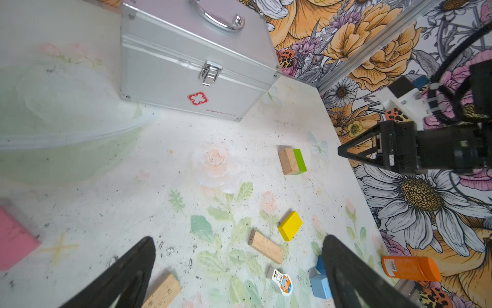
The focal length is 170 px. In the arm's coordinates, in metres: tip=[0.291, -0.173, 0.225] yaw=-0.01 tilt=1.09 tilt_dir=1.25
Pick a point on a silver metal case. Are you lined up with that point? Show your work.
Silver metal case: pixel (186, 67)
Where the gripper would land if lowered straight down: (164, 256)
Offset right in the picture: about -0.036 m, after correcting for the viewing angle (in raw pixels, the point is right of the landing spot)
Offset up in the picture: about 0.238 m
Picture right, in the arm's axes = (cos(yaw), sin(yaw)) = (cos(-0.01), sin(-0.01)) = (1.000, -0.010)
Picture up, in the arm's axes = (-sin(yaw), cos(yaw)) = (0.010, 1.000)
Move = offset right * picture right + offset up * picture up = -0.036 * (1.000, -0.010) + 0.238 * (0.010, 1.000) = (-0.034, 0.238) m
New position = tip + move = (0.291, -0.173) + (-0.034, 0.238) = (0.257, 0.065) m
Length of the move = sqrt((-0.034)^2 + 0.238^2) = 0.240 m
Lined up (within 0.02 m)? 0.240 >= 0.02, so no
